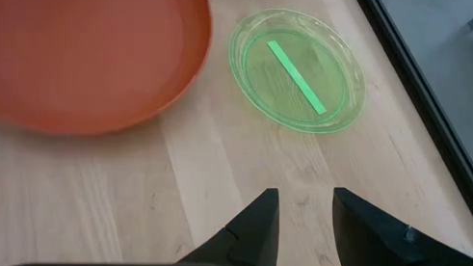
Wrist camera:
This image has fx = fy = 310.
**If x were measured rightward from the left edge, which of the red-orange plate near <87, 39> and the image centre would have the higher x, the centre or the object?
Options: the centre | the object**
the centre

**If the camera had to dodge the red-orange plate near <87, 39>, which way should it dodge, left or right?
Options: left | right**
right

